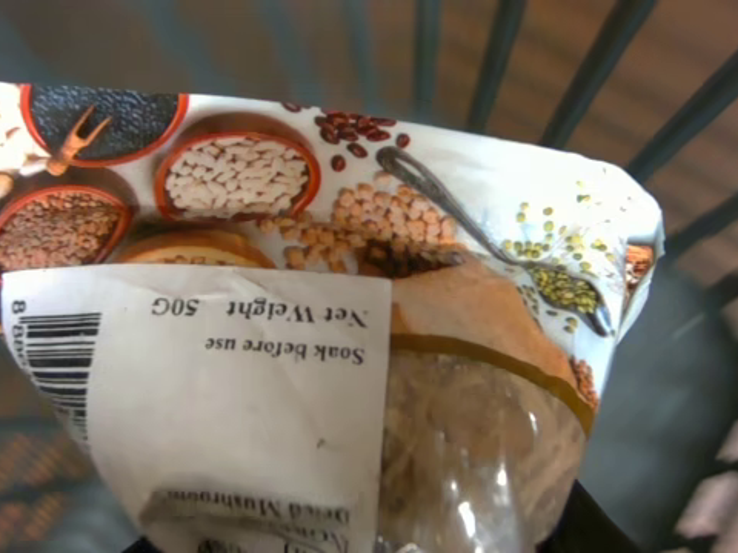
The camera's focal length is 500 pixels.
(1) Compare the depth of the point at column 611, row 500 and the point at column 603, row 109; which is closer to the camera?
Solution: Closer: the point at column 603, row 109
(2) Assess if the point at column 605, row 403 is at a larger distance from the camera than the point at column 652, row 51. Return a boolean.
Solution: true
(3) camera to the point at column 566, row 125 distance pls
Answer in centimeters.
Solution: Somewhere near 20 cm.
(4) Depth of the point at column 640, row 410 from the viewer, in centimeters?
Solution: Depth: 24 cm.
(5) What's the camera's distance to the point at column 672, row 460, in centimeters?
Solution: The point at column 672, row 460 sits about 23 cm away.
